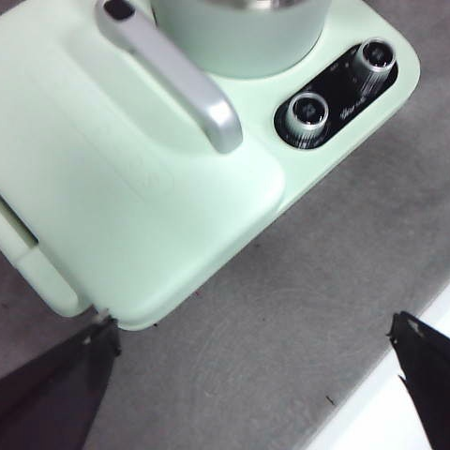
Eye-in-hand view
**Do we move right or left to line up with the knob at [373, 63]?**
right

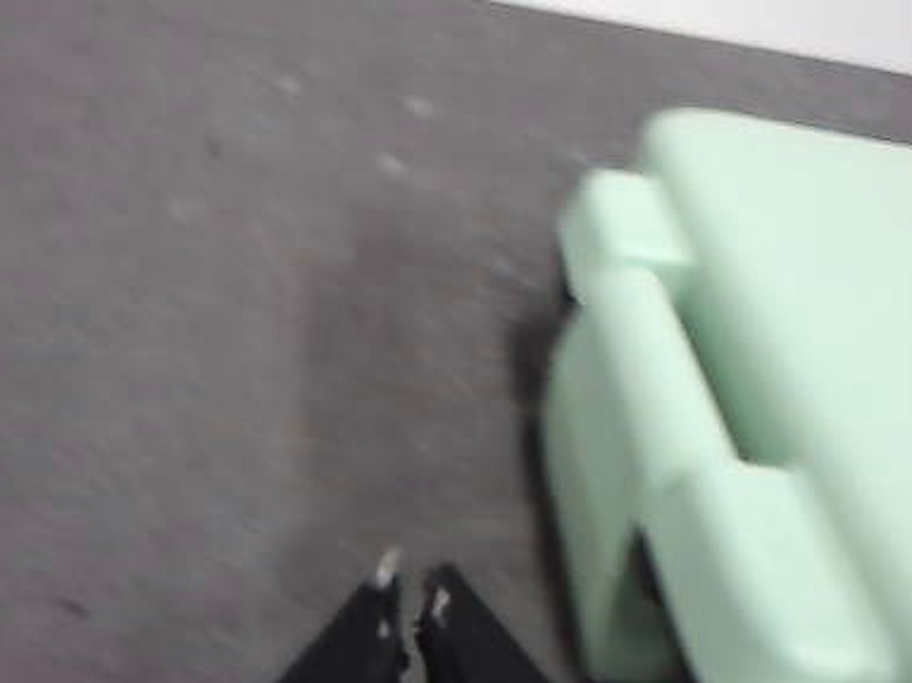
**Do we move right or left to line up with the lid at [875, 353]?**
right

